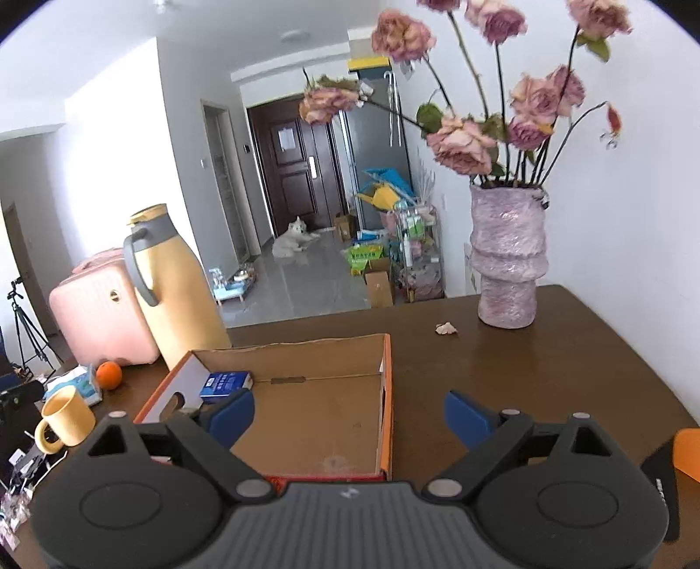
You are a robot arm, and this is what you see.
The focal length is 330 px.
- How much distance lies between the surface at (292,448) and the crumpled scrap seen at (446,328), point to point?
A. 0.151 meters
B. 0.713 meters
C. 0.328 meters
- C. 0.328 meters
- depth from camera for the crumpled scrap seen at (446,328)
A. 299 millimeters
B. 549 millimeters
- B. 549 millimeters
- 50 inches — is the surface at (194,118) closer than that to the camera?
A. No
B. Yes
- A. No
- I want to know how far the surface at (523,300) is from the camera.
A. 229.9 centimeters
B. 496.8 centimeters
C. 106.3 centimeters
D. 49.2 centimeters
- D. 49.2 centimeters
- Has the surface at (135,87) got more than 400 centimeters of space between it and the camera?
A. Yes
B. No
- B. No
